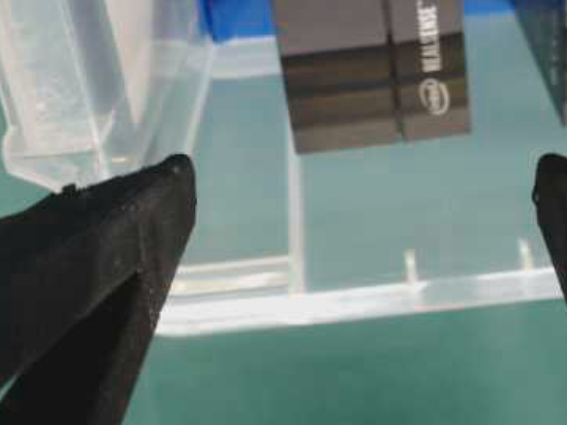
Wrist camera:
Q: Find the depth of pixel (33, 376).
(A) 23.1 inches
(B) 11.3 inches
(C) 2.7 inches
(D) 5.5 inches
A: (D)
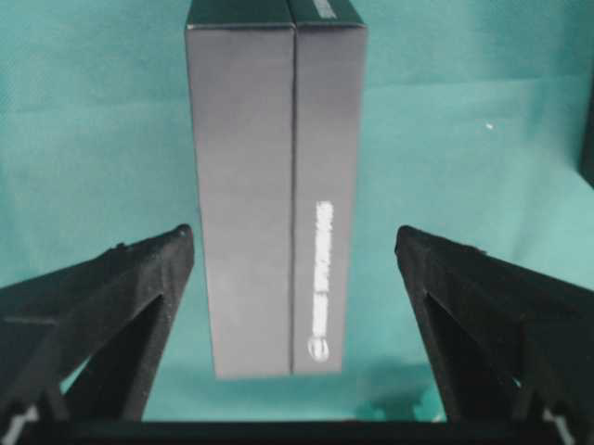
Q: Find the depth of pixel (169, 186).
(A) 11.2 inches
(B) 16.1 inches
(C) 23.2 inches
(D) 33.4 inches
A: (A)
